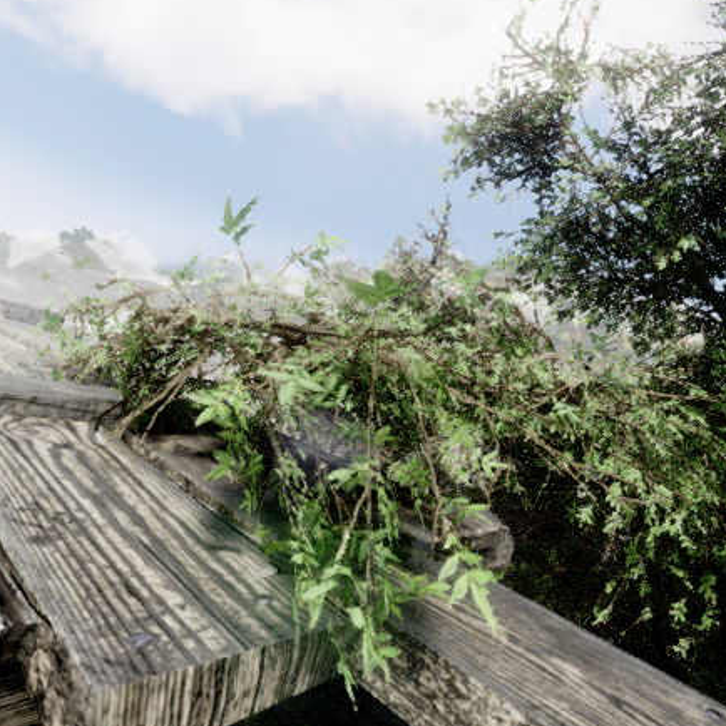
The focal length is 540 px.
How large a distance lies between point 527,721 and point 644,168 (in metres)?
5.04

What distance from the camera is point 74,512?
46.7 inches

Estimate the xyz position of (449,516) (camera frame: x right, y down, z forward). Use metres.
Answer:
(0.33, 0.60, 2.14)

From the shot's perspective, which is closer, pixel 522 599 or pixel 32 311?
pixel 522 599

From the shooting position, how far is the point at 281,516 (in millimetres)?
1605

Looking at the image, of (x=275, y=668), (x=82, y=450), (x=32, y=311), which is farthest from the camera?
(x=32, y=311)

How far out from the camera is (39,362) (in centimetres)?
290

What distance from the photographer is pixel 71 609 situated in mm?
856

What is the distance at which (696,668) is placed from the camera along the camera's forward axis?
21.6 ft

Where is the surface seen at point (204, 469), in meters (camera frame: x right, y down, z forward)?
(-0.55, 0.37, 1.83)

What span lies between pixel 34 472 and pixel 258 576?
2.14 ft

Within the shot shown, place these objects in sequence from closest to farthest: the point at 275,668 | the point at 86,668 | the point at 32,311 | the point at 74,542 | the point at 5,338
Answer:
the point at 86,668, the point at 275,668, the point at 74,542, the point at 5,338, the point at 32,311

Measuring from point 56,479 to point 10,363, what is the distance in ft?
4.85

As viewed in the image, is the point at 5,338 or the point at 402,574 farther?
the point at 5,338

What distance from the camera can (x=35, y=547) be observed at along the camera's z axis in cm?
99

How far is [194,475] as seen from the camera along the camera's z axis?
171cm

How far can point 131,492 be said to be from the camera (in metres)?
1.41

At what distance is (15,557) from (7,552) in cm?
2

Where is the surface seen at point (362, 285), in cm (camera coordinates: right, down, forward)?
(-1, -16, 110)

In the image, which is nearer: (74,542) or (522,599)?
(74,542)

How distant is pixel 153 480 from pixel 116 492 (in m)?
0.18

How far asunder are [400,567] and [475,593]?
0.66 metres

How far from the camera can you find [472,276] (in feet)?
4.22
